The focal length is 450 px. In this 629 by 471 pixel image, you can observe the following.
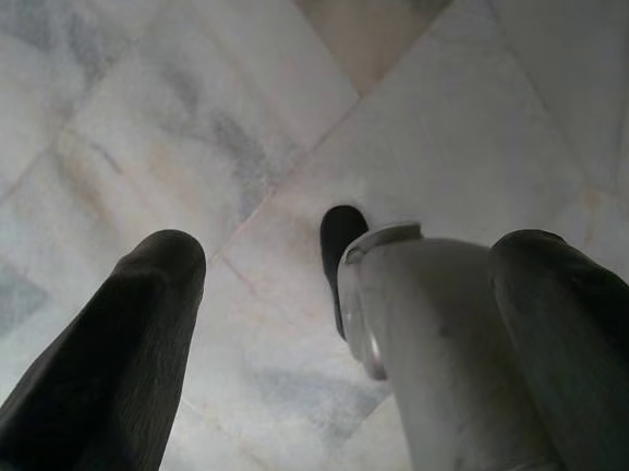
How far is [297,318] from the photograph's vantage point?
60.4cm

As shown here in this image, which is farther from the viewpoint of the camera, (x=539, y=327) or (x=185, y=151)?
(x=185, y=151)

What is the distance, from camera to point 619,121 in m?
0.593

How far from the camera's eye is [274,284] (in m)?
0.600

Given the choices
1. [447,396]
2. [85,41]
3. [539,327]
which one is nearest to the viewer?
[539,327]

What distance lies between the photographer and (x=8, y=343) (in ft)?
1.963

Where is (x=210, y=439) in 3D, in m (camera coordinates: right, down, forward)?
(-0.142, 0.281, 0.614)

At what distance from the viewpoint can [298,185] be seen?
59.1cm

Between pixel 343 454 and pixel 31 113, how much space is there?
2.040 feet

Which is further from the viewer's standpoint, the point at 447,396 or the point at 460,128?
the point at 460,128

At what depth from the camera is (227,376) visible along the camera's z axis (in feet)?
1.998

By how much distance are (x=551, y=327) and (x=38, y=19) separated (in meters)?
0.704

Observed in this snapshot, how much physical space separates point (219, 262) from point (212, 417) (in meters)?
0.214

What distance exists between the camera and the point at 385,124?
1.922 feet

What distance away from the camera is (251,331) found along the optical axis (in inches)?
23.82

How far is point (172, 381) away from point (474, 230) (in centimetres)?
57.0

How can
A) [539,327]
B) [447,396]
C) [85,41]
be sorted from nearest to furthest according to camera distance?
[539,327], [447,396], [85,41]

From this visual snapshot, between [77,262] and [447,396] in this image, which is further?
[77,262]

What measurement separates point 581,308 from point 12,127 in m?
0.691

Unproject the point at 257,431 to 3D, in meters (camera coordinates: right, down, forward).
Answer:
(-0.078, 0.270, 0.614)

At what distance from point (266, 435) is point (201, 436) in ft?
0.295

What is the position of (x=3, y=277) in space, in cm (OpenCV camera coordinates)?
(-41.5, 5.6, 59.3)

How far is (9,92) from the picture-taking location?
0.578 meters
